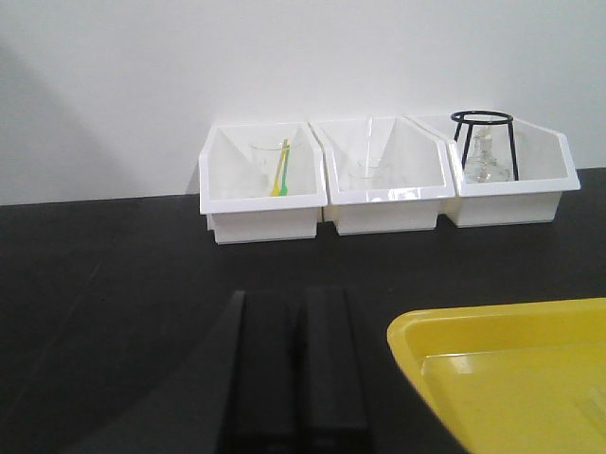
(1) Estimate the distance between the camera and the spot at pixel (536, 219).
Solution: I'd estimate 24.6 in.
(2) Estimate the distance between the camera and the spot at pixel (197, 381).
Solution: I'd estimate 3.1 in.
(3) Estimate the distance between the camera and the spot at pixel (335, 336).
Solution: I'd estimate 3.5 in.
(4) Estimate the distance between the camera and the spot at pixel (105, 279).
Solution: I'd estimate 20.9 in.
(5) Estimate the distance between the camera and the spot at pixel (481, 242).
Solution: I'd estimate 22.9 in.
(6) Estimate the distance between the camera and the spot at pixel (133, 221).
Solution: I'd estimate 26.9 in.
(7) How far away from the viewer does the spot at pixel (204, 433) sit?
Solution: It's about 2.5 in away.
